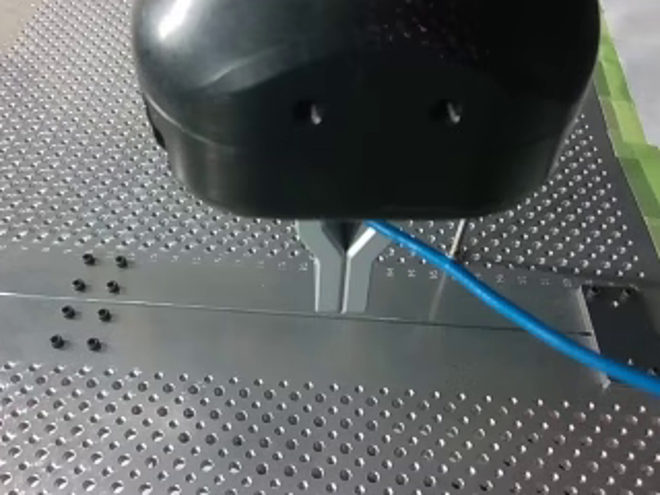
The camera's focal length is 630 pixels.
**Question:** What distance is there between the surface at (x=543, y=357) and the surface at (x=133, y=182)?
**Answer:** 16.8 in

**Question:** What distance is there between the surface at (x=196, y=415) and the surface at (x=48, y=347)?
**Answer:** 5.5 in

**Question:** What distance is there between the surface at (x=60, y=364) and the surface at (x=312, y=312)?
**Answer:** 8.3 in

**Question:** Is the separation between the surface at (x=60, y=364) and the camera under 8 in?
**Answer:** No

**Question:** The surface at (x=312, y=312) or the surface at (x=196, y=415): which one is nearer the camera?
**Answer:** The surface at (x=196, y=415)

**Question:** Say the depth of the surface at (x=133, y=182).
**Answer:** 25.2 in

